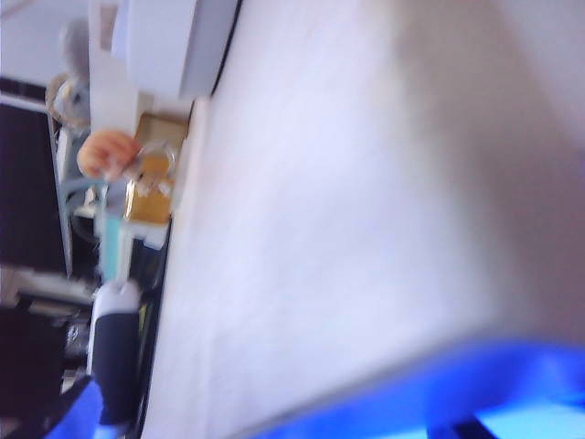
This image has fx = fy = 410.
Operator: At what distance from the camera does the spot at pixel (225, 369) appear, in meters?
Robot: The spot at pixel (225, 369) sits about 0.098 meters away.
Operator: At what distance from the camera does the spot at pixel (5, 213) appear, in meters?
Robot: The spot at pixel (5, 213) sits about 0.757 meters away.
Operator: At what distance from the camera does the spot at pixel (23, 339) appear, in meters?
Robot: The spot at pixel (23, 339) sits about 1.476 meters away.
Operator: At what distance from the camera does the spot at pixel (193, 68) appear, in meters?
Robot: The spot at pixel (193, 68) sits about 0.230 meters away.
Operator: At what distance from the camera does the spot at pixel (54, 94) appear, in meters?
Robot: The spot at pixel (54, 94) sits about 0.556 meters away.
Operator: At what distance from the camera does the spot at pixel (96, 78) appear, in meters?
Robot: The spot at pixel (96, 78) sits about 0.502 meters away.
